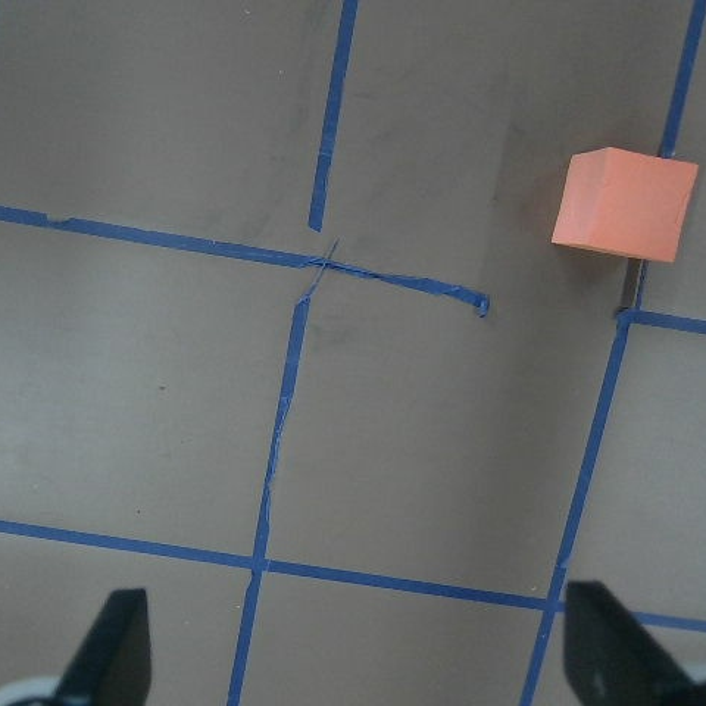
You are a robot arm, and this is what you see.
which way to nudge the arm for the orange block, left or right Right
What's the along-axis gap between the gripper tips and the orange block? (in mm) Around 285 millimeters
